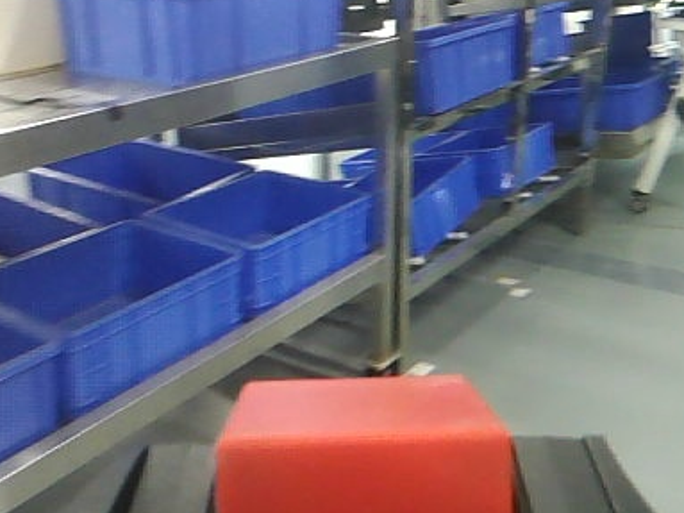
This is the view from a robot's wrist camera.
Operator: Looking at this photo, what's the depth of the spot at pixel (481,54)? (in feet) Format: JSON
Robot: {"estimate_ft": 7.3}
Operator: Is the spot at pixel (141,453) out past 0.8 feet from the camera? Format: JSON
Robot: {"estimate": false}
Operator: quick q: the spot at pixel (592,469) farther from cam than the spot at pixel (186,86)? Format: JSON
Robot: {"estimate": false}
Operator: Could you estimate how much farther the spot at pixel (245,81) is from the camera than the spot at pixel (58,109)? (in feet) Format: JSON
Robot: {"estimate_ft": 0.7}
Operator: What is the true 3D distance from the spot at pixel (592,469) to the spot at pixel (186,86)? (in feet) Format: JSON
Robot: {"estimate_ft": 4.6}
